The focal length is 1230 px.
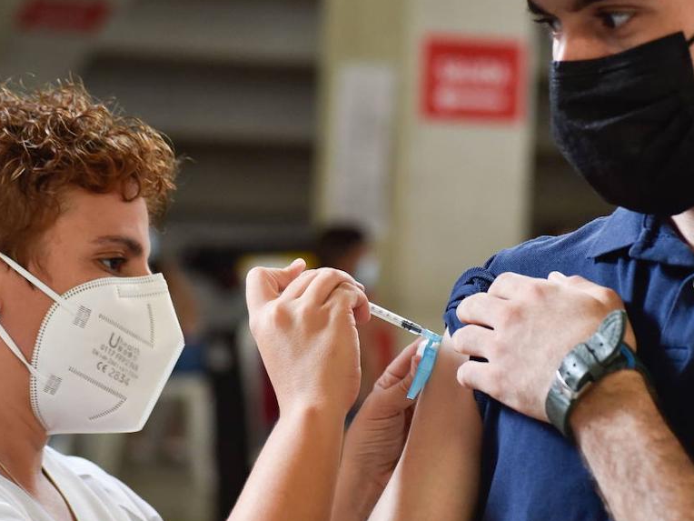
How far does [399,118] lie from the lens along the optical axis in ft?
15.3

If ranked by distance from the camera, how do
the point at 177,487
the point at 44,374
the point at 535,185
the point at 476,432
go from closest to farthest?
the point at 476,432, the point at 44,374, the point at 177,487, the point at 535,185

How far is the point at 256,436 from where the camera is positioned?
15.8ft

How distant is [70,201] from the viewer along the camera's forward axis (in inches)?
65.7

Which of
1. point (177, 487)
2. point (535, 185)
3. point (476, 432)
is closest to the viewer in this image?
point (476, 432)

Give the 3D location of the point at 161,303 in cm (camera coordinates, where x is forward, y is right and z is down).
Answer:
(178, -27, 6)

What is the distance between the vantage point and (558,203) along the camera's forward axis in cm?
801

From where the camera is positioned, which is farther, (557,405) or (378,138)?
(378,138)

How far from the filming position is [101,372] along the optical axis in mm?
1740

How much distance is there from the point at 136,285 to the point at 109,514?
0.35 metres

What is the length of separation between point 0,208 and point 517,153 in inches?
128

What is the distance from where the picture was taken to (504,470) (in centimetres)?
127

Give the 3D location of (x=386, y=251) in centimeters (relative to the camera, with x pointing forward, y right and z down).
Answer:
(472, 15, -3)

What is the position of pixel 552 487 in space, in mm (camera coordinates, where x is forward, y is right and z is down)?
(1215, 202, 223)

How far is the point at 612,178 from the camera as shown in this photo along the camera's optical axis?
48.0 inches

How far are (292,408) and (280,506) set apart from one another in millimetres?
115

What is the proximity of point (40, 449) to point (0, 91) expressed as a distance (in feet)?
1.72

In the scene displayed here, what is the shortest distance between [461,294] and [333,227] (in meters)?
3.00

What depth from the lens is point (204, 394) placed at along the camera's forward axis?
605 centimetres

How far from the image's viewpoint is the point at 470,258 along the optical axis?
468 cm

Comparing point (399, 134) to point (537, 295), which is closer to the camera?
point (537, 295)

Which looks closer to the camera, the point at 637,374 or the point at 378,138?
the point at 637,374

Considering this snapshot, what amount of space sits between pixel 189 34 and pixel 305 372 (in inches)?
208
